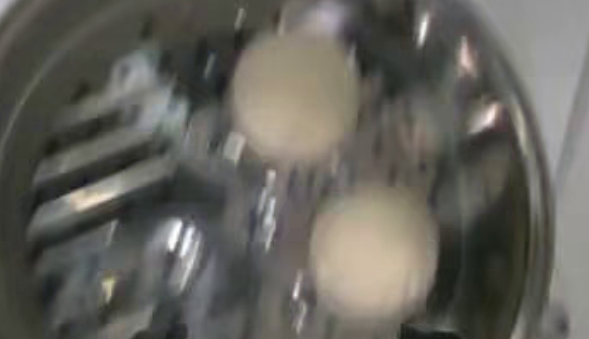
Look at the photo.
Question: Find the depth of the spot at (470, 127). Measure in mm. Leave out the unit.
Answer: 319

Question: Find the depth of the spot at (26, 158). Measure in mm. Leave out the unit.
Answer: 291

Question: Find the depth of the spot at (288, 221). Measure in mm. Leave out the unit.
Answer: 327

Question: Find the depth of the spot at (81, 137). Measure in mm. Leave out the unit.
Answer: 309

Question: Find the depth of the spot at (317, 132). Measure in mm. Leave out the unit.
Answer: 315

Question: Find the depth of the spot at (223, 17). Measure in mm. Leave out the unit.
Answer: 334

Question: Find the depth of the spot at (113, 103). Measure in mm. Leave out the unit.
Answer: 317

